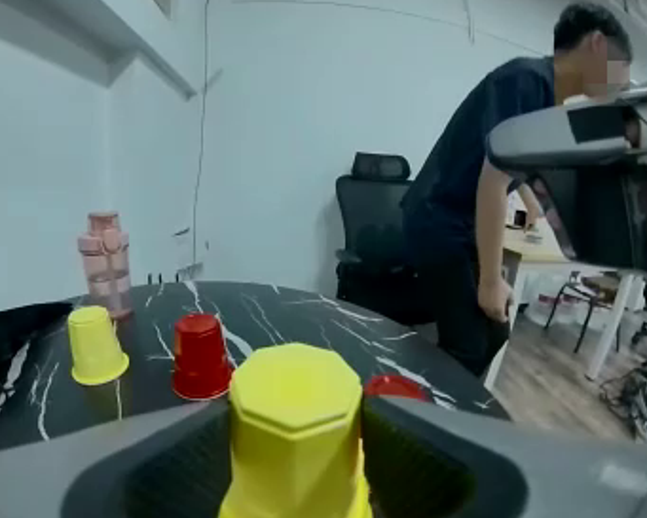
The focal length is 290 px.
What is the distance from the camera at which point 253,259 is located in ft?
5.74

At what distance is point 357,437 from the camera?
4.01 inches

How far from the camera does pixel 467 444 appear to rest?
0.07 metres

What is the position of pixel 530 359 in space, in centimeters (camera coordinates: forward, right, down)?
(160.7, 133.9, 64.0)

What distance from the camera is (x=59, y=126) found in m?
0.57

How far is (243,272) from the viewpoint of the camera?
176.1 cm

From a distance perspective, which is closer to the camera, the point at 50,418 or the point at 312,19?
the point at 50,418

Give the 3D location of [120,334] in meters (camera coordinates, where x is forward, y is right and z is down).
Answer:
(0.359, -0.303, 0.117)

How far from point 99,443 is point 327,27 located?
2.03 m

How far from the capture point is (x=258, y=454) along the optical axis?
92 mm

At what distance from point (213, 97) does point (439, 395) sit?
1774mm

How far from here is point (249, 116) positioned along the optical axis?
1.52 metres

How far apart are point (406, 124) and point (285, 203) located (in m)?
0.92

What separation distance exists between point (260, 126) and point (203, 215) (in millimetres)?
637

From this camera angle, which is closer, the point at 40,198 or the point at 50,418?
the point at 50,418

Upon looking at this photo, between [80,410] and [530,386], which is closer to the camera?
[80,410]

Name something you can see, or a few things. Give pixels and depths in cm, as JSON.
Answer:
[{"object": "inverted yellow cup", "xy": [295, 448], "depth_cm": 8.9}]

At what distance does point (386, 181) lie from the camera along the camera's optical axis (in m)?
1.58
